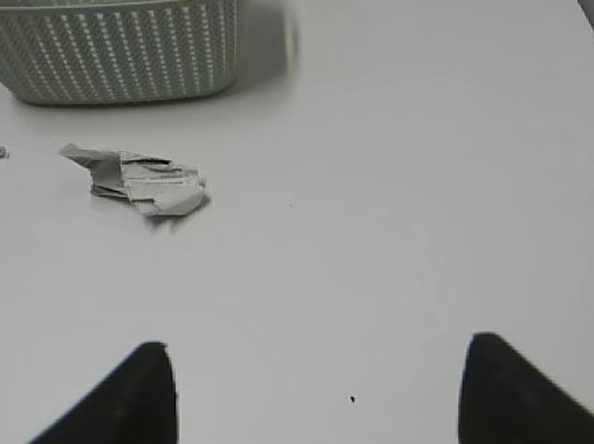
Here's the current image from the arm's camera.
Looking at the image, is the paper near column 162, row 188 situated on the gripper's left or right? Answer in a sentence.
The side of the gripper that the paper near column 162, row 188 is on is the left.
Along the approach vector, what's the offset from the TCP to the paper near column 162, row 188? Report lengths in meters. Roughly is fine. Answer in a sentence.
Along the tool axis, the paper near column 162, row 188 sits beyond the tool tip by 0.32 meters.
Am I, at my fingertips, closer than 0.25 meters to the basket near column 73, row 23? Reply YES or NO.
NO
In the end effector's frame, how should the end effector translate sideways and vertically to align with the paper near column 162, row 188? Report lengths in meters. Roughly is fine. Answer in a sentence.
The sideways and vertical offset from the gripper's axis to the paper near column 162, row 188 is 0.10 meters to the left and 0.08 meters down.
